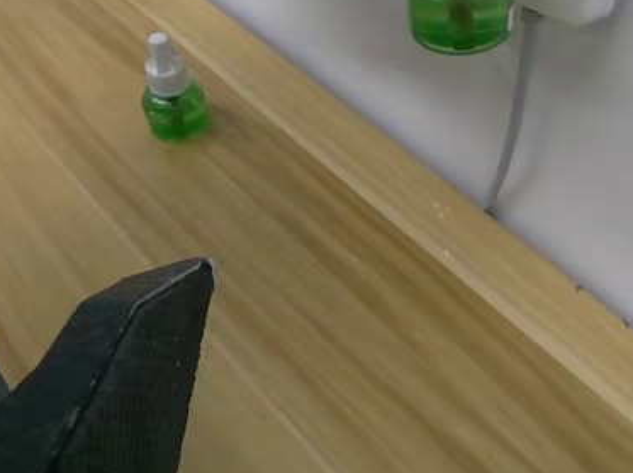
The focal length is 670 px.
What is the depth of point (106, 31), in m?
0.571
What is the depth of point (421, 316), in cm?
39.9
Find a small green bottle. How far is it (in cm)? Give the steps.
Position in the image: (175, 104)
Opposite edges: (149, 55), (189, 136)
Size in the image = √((189 − 149)² + (136 − 55)²) = 90 px
Actual size ≈ 6.4 cm
Distance = focal length × actual size ÷ size in the image = 670 × 6.4 ÷ 90 = 47.6 cm
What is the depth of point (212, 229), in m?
0.434
